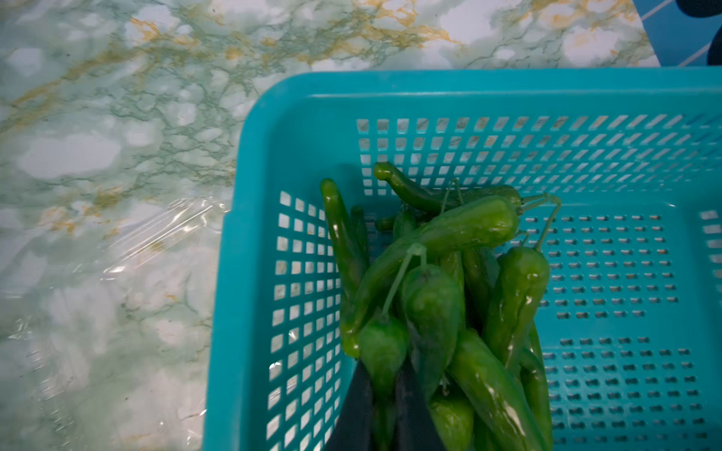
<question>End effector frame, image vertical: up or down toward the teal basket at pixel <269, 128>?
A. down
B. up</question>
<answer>B</answer>
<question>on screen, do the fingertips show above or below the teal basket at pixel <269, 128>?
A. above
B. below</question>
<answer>B</answer>
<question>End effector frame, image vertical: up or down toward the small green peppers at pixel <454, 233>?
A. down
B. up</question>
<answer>B</answer>
